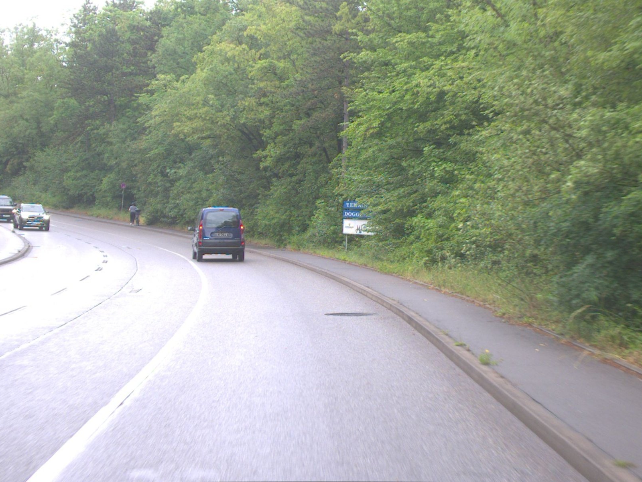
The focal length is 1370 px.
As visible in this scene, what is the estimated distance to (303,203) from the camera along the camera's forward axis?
59436mm

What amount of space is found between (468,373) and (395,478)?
5561 millimetres

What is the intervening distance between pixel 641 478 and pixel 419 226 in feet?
105

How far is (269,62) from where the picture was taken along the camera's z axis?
57.3 meters

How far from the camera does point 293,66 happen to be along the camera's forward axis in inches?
2216

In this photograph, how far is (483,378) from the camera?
13.1 metres

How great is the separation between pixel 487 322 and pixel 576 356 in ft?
15.0

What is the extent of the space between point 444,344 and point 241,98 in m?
48.4

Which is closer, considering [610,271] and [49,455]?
[49,455]

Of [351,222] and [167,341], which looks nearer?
[167,341]

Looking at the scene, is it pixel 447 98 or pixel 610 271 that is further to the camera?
pixel 447 98

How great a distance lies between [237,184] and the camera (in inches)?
2930

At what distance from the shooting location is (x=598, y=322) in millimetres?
16093

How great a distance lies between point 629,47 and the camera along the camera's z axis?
18.4 meters

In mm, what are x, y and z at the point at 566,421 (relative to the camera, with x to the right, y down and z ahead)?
(1746, 1271, 9794)

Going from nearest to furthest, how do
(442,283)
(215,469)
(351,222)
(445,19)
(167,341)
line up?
(215,469), (167,341), (442,283), (445,19), (351,222)

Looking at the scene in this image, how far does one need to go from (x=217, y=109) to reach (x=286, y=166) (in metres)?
5.88

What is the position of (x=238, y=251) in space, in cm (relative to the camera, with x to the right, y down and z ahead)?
(-276, 35, 4586)

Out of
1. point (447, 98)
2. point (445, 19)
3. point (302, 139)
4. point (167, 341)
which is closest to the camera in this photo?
point (167, 341)

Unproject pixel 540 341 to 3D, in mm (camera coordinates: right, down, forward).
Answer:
(2543, 1160, 15971)

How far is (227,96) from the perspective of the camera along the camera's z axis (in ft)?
209

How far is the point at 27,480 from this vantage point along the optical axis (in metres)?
7.96

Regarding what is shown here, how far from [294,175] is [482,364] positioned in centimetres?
4888
